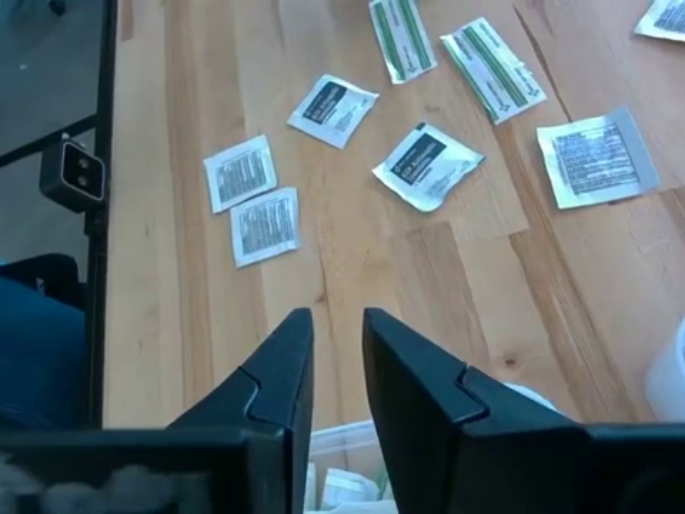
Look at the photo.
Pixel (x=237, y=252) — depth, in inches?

13.4 in

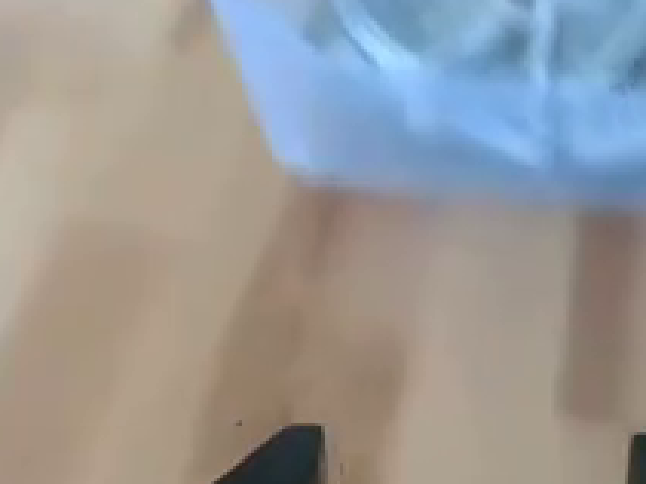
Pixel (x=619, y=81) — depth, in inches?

13.2 in

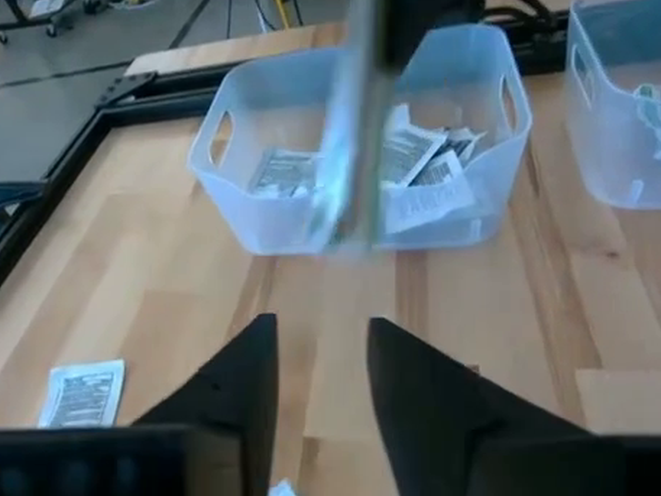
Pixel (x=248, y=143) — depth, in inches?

14.7 in

